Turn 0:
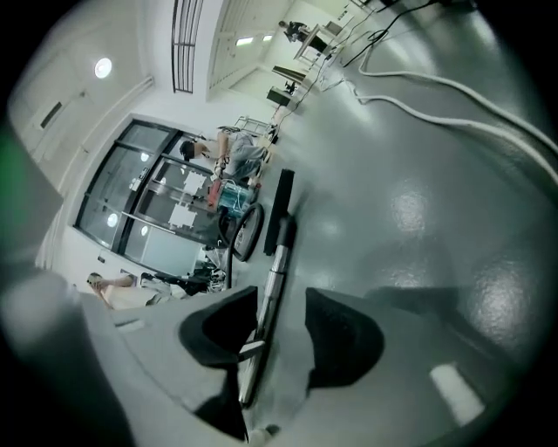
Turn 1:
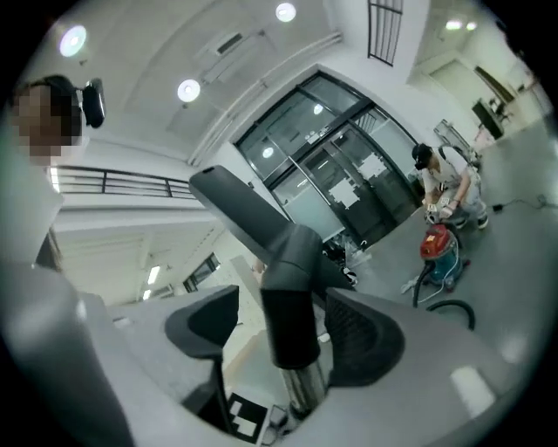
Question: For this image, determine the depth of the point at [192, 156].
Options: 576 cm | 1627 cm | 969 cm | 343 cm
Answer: 343 cm

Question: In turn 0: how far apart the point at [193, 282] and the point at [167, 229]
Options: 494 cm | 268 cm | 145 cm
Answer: 145 cm

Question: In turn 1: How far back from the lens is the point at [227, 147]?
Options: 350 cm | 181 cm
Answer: 350 cm

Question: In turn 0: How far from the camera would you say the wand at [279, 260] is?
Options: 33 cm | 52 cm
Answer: 33 cm

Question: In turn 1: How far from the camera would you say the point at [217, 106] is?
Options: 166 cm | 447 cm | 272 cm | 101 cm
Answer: 272 cm

